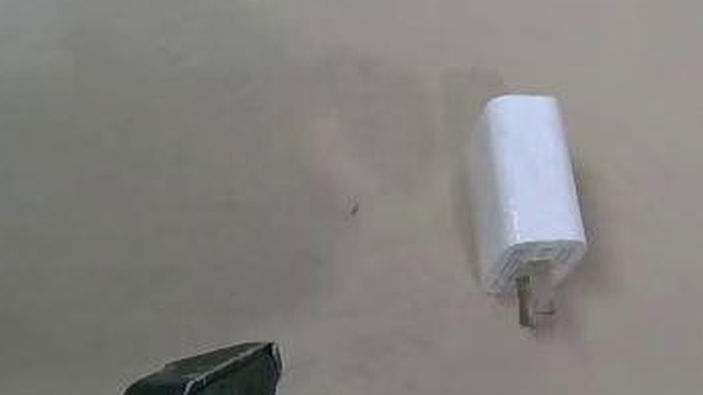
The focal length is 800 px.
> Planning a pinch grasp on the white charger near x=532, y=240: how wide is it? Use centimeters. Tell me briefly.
Width-wise, the white charger near x=532, y=240 comes in at 3.2 cm.
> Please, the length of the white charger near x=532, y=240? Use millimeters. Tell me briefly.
At full length, the white charger near x=532, y=240 measures close to 70 mm.
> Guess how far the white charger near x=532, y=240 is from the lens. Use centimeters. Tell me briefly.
The white charger near x=532, y=240 sits 21.8 cm from the camera.
